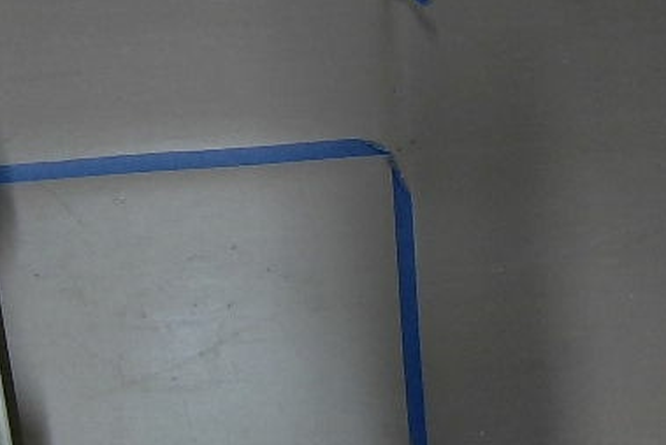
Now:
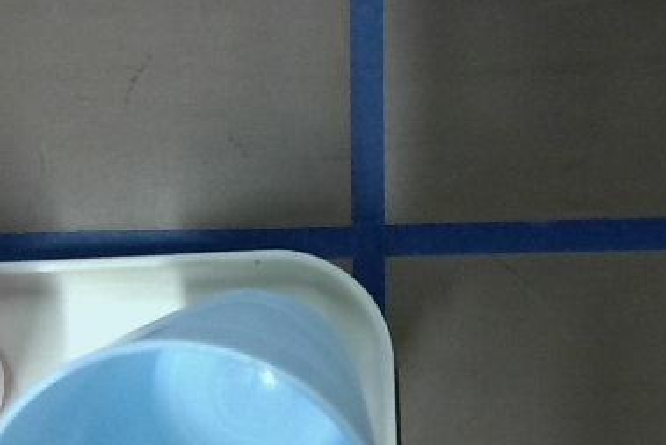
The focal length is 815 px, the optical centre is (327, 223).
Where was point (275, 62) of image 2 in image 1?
out of view
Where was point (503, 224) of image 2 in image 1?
[39, 163]
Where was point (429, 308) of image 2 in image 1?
[5, 213]
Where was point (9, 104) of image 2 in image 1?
out of view
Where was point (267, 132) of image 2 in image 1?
out of view
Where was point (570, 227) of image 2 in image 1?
[76, 163]
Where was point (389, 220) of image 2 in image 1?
out of view
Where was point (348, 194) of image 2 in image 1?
out of view
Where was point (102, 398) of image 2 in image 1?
out of view
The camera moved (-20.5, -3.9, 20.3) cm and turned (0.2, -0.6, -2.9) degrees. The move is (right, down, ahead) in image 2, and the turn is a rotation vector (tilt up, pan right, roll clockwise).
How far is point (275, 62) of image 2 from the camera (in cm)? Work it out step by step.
Match in image 1: out of view, so can't triangulate
Depth by eye ≈ 24.2 cm
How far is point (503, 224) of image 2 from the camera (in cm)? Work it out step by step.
Match in image 1: (39, 163)
Lens distortion: small
Without the rotation = (39, 163) rotated by (-0.2, 0.6, 2.9) degrees = (52, 152)
Disparity in x = 52 - 503 = -451 px
Pixels from centre = 52 - 327 = -275 px
Depth = (focal length · move right - pixels from centre · move ahead) / disparity = (815 · (-20.5) - (-275) · 20.3) / (-451) = (-16707.5 - (-5582.5)) / (-451) = -11125 / (-451) = 24.7 cm
